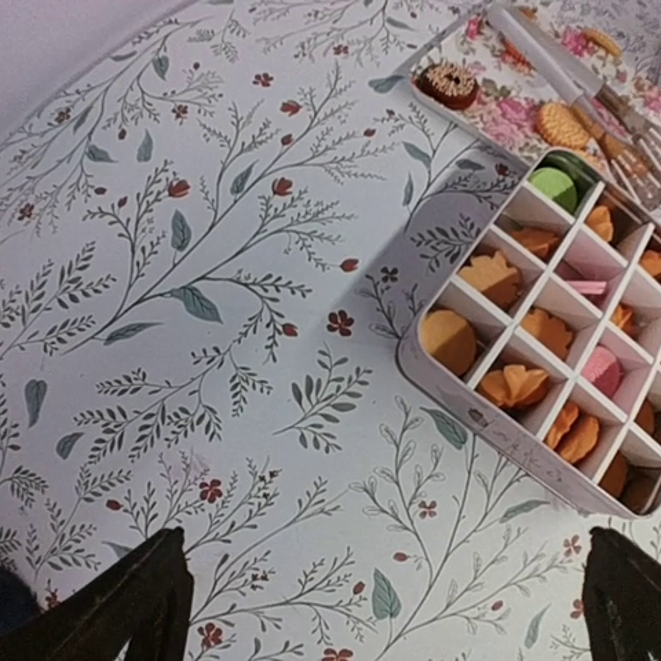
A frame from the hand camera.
So is the round tan cookie at column 559, row 127 left of the fingers, or right of them?
Answer: right
How far should I advance the hand so its fingertips are level with the round tan cookie at column 559, row 127 (centimeters)?
Answer: 31.8 centimeters
In this wrist-cam shot, should you move up or down to point straight at the round tan cookie at column 559, row 127?
Answer: up
